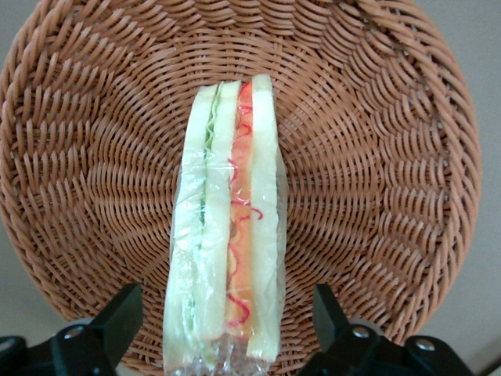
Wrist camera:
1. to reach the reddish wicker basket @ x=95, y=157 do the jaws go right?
no
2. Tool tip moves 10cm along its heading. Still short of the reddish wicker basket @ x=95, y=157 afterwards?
no
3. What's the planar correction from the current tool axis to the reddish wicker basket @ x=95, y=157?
10.6cm left / 6.7cm up
